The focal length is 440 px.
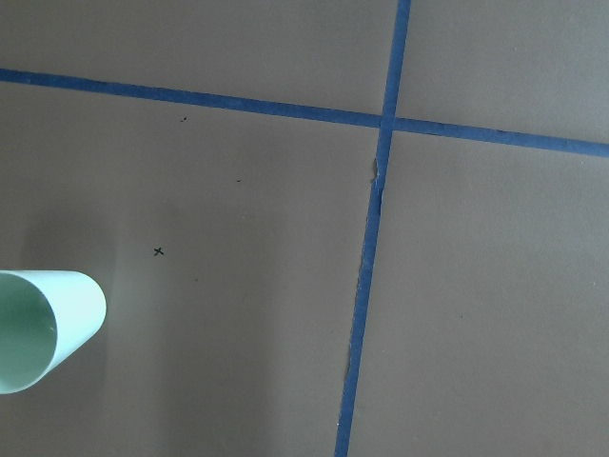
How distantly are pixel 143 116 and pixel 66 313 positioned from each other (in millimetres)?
160

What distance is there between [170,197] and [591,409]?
0.372 m

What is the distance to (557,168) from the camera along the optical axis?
0.341m

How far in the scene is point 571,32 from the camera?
0.339 meters

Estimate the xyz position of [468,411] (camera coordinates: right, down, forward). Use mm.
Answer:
(129, 146, 347)

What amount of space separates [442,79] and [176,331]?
0.948 feet

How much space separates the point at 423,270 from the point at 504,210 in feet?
0.256

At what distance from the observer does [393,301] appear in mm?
347

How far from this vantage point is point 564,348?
344 mm

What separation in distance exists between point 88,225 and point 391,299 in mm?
248

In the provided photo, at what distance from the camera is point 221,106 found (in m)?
0.347

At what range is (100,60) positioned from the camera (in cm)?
34.8

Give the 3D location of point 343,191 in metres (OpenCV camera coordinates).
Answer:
(0.029, -0.028, 0.346)

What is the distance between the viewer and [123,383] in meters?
0.353

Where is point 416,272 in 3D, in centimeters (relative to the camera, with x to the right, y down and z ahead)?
(8.7, 3.6, 34.6)

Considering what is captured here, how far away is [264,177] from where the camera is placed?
347 millimetres

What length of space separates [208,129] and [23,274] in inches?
6.43

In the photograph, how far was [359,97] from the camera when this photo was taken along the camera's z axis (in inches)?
13.54
